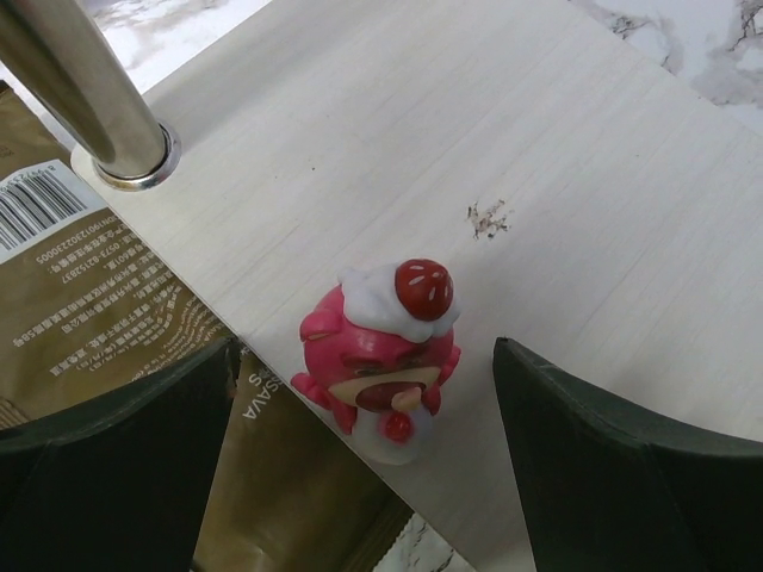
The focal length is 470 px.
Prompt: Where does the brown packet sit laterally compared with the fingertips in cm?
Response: left 11.4 centimeters

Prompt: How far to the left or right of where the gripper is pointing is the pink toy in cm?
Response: right 0.6 centimeters

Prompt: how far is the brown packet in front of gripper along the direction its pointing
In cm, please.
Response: 3.5 centimeters

